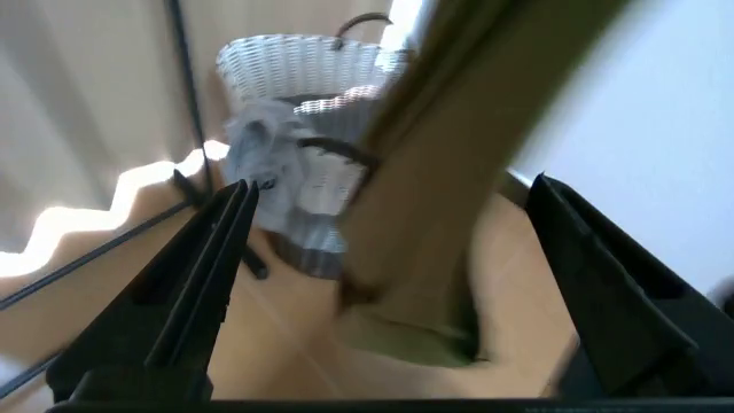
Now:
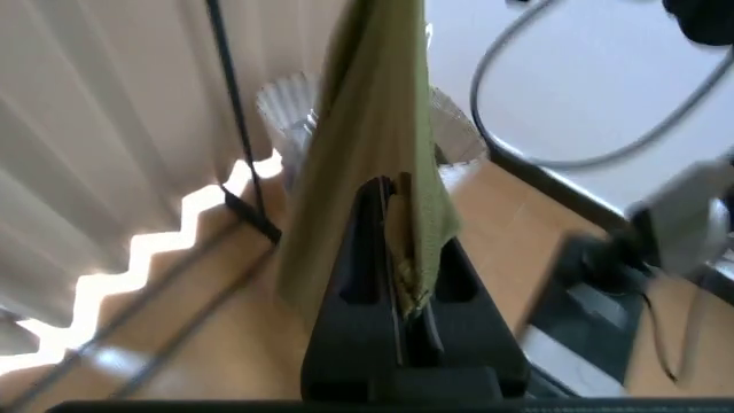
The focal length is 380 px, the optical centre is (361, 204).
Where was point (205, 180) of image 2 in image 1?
[154, 156]
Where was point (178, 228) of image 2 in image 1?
[107, 207]
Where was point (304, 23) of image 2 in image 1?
out of view
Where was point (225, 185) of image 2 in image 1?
[176, 164]
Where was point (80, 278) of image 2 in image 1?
out of view
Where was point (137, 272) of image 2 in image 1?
[38, 251]
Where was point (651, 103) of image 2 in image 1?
[690, 144]
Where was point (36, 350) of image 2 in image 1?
out of view
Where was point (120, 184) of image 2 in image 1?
[18, 131]
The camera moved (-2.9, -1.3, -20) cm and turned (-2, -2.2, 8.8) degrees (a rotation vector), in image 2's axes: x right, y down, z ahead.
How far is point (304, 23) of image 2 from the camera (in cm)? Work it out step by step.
In image 1: out of view, so can't triangulate
Depth ≈ 106.7 cm
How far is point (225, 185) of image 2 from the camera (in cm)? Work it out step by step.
In image 1: (176, 164)
Lens distortion: small
Without the rotation = (176, 164) rotated by (2, 2.2, -8.8) degrees = (188, 179)
Shift in x = 188 - 225 = -37 px
Pixels from centre = 188 - 361 = -173 px
Depth = (focal length × move right - pixels from centre × move ahead) / shift = (380 × (-2.9) - (-173) × (-20)) / (-37) = (-1102 - 3460) / (-37) = -4562 / (-37) = 123.3 cm
